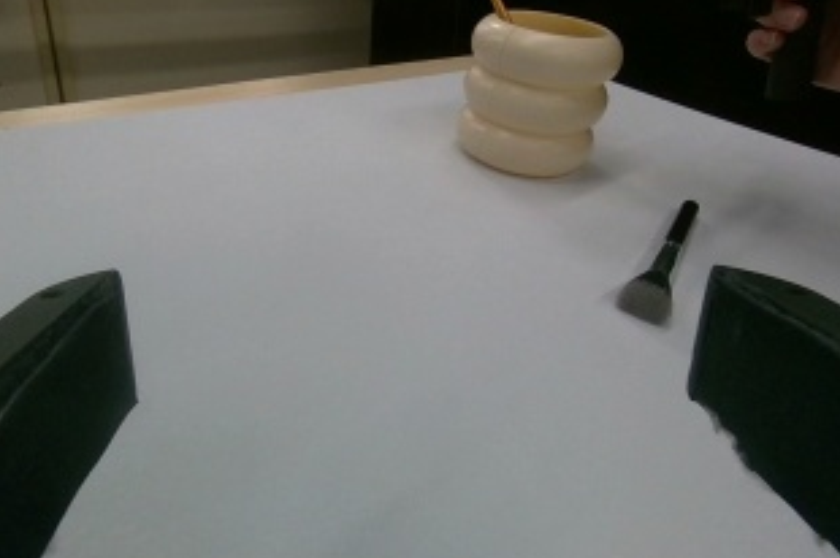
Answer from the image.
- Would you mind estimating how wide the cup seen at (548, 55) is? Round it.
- 0.10m
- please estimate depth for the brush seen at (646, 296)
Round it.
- 0.29m
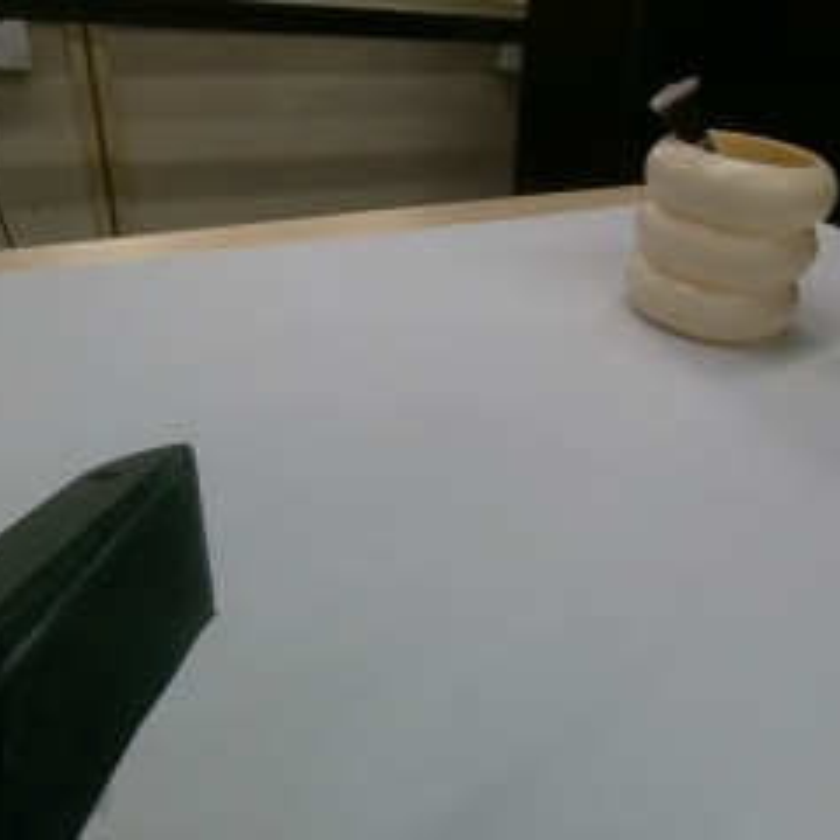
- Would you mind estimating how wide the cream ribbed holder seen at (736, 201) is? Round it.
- 0.10m
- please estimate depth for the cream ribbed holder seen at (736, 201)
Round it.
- 0.38m
